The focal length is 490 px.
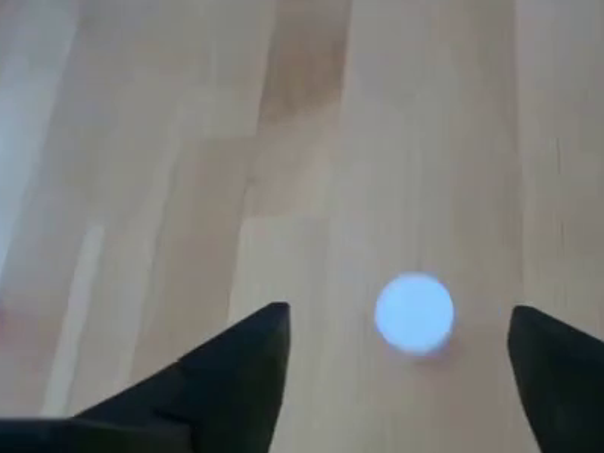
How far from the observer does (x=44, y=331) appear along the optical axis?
0.275 metres

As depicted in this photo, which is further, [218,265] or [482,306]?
[218,265]

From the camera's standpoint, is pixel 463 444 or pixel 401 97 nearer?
pixel 463 444

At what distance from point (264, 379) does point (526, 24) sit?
0.824 feet

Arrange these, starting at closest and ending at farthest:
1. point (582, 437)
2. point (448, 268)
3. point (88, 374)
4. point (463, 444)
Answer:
point (582, 437)
point (463, 444)
point (448, 268)
point (88, 374)

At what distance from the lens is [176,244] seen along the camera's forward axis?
0.885ft

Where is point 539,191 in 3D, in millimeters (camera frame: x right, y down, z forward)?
(113, -17, 222)

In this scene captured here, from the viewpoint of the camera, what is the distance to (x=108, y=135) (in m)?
0.311

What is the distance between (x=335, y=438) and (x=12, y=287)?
201 millimetres

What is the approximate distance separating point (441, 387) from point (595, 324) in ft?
0.235

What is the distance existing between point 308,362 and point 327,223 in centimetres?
6.9

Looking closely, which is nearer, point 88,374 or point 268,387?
point 268,387

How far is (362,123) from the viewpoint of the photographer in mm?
263

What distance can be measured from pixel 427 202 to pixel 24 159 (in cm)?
24.9

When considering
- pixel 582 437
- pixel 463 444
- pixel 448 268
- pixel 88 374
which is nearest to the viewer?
pixel 582 437

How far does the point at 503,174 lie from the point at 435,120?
0.152ft

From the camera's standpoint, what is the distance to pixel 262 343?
86mm

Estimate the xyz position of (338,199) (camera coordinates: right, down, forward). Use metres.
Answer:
(0.019, -0.014, 0.252)

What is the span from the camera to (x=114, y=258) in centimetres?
27.8

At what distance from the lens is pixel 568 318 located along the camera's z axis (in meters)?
0.199

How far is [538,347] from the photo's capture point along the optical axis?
0.086 metres

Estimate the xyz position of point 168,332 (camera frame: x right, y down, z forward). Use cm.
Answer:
(-6.6, 5.3, 25.3)

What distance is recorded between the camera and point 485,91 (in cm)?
24.9
